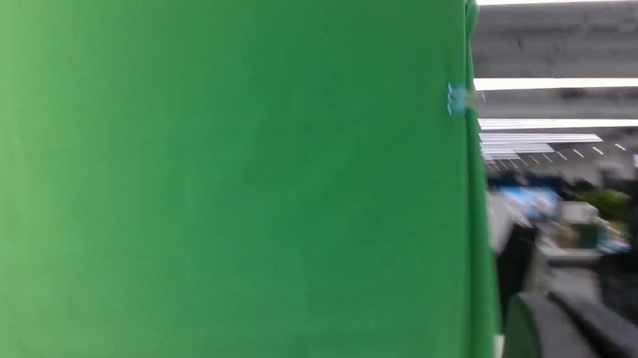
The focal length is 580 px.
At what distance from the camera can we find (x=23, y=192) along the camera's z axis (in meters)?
0.538

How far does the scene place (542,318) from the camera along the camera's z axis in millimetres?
96

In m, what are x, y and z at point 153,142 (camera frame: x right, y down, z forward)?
(-0.146, -0.032, 0.518)

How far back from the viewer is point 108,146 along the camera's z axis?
525mm

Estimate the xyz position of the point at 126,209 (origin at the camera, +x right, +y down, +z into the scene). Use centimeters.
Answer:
(-17.2, 2.7, 52.3)

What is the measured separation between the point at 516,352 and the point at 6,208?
54.5cm

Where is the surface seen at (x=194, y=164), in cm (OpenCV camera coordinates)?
(-10.9, -1.3, 51.1)

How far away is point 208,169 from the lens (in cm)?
50.9

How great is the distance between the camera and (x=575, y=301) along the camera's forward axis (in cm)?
10.1

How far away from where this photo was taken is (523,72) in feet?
15.601

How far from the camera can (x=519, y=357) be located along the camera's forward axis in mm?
98

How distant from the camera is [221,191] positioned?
1.665 ft

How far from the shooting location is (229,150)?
0.506 m

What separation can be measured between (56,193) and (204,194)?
5.47 inches
